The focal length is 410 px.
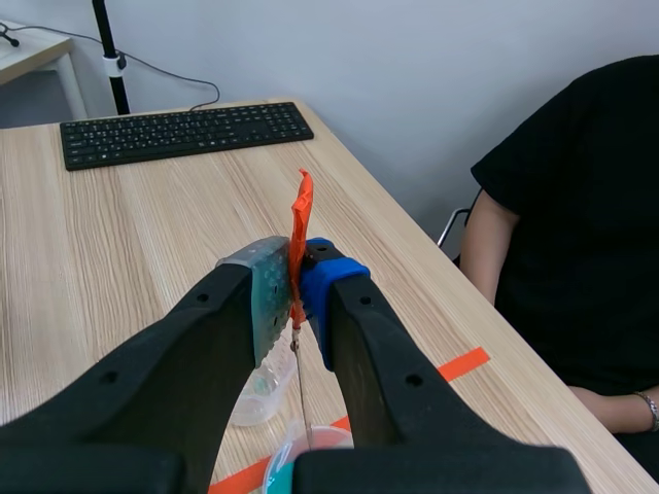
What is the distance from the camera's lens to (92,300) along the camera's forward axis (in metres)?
0.473

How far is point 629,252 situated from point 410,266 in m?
0.308

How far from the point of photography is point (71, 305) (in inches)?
18.25

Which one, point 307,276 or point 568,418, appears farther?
point 568,418

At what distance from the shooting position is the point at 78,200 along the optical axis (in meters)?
0.579

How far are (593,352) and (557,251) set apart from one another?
0.166 m

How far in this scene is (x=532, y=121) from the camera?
65.2 cm

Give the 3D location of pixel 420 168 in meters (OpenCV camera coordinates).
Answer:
(0.200, -0.180, 0.945)

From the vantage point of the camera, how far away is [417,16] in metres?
0.734

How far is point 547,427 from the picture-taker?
45.1cm

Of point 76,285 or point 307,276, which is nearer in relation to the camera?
point 307,276

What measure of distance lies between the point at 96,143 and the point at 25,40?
455mm

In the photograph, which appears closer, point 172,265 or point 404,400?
point 404,400

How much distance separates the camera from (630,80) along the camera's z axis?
1.789 ft

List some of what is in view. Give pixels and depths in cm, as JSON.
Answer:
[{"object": "keyboard", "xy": [182, 132], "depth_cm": 71.1}]

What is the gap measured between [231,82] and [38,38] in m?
0.440

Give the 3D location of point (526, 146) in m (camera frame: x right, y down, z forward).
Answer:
(0.311, -0.160, 0.651)

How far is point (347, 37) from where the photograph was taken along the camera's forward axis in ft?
2.566
